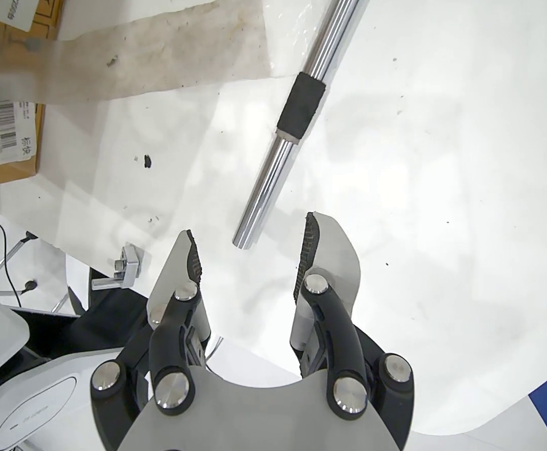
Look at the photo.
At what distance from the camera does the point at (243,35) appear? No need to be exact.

15 centimeters

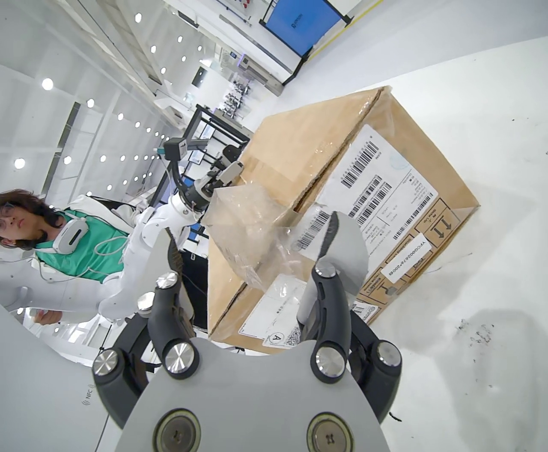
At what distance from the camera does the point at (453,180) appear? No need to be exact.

16 centimeters

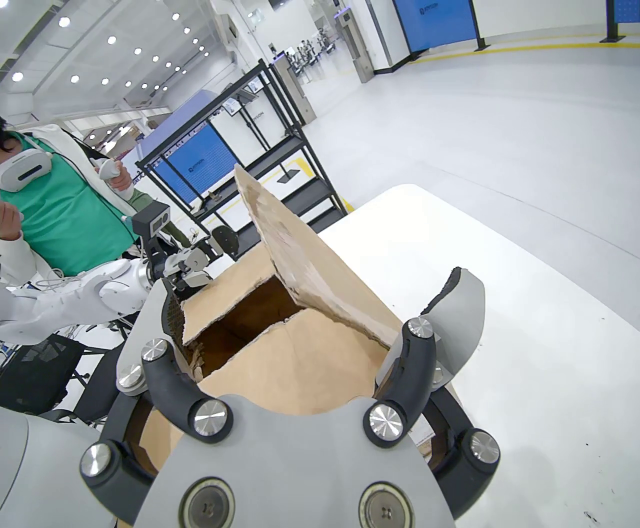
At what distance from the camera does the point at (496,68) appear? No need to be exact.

206 centimeters

